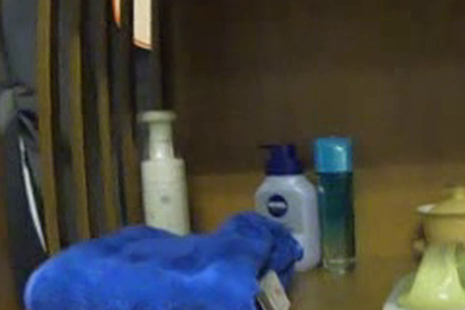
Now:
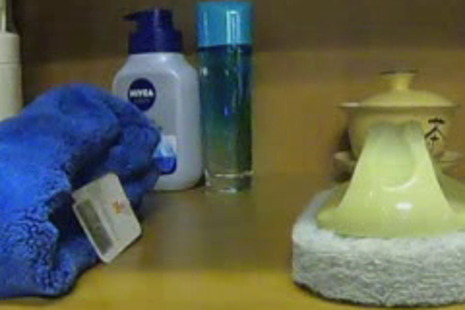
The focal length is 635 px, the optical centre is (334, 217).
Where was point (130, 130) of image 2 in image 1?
[281, 242]
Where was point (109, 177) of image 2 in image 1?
[271, 272]
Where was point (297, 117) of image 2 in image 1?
[387, 215]
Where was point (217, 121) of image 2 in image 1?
[331, 222]
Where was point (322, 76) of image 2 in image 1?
[406, 183]
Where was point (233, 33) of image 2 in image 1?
[340, 163]
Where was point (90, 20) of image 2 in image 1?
[227, 140]
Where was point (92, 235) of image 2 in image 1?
out of view
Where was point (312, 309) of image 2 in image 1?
out of view
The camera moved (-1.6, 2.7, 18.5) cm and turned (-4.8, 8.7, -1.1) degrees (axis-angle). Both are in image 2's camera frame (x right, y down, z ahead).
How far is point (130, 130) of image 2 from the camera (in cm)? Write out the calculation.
Match in image 1: (281, 242)
Lens distortion: too large to triangulate
Depth by eye ≈ 31.0 cm
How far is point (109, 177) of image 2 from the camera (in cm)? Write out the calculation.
Match in image 1: (271, 272)
Lens distortion: too large to triangulate
Depth by eye ≈ 27.5 cm
